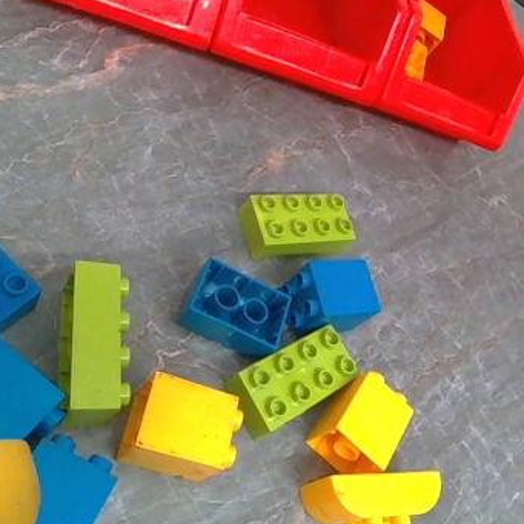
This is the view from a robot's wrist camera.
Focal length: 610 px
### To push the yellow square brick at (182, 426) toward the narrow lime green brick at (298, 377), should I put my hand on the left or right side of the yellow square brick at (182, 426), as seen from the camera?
Left

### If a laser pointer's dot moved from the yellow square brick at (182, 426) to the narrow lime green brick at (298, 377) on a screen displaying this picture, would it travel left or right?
Right

